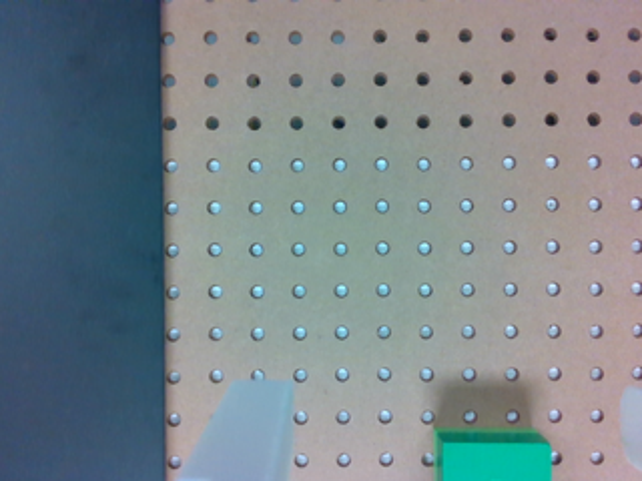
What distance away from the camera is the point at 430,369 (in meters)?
0.37

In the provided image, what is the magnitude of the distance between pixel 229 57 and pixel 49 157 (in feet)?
0.41

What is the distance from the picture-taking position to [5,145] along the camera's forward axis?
371 millimetres

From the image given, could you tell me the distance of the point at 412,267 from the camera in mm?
374

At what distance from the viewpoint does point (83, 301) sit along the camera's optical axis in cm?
37.1

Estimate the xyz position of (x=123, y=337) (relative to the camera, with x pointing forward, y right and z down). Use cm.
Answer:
(37.1, -11.9, 5.9)

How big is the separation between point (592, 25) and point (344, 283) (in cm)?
21.6

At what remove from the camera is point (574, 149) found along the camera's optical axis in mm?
374

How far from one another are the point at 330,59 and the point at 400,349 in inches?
7.14

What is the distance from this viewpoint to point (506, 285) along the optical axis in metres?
0.38

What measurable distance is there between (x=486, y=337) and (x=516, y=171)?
10.2 centimetres

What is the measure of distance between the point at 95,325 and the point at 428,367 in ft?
0.66

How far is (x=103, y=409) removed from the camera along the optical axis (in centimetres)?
37.1

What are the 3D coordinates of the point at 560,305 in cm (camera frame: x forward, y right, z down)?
(37.3, 14.3, 4.0)

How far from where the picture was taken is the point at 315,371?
374 mm

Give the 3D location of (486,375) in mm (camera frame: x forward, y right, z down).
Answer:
(374, 99, 83)

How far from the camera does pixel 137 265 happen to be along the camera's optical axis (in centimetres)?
37.1

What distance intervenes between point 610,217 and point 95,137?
313 mm
